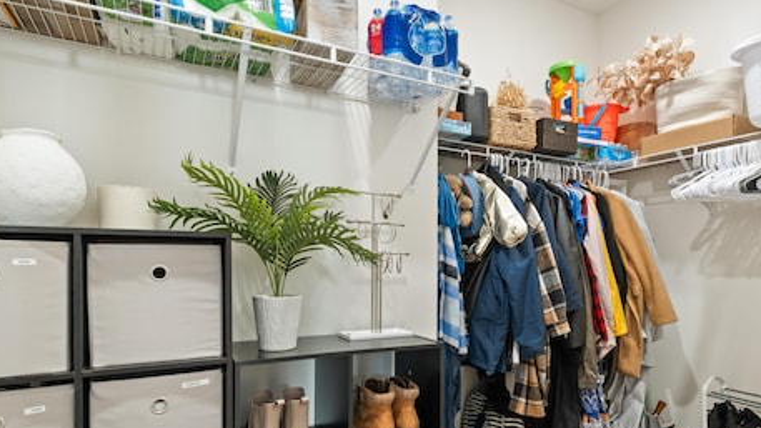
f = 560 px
how far away is the cardboard box @ column 696, row 134 from the camera in this shot
Tell me briefly. -> I'd say 1.95 m.
